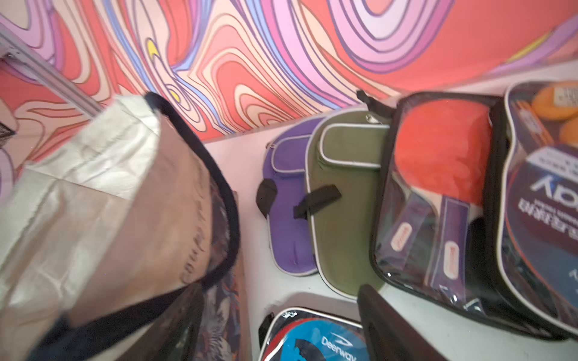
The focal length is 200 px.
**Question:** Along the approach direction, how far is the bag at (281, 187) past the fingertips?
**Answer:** Around 26.3 cm

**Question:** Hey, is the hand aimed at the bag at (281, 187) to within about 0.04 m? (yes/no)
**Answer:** No

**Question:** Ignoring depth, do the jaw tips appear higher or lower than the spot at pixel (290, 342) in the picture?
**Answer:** Higher

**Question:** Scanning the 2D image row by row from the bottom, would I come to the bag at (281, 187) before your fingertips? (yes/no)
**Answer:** No

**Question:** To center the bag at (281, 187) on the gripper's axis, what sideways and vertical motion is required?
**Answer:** Right 0.2 cm, down 8.8 cm

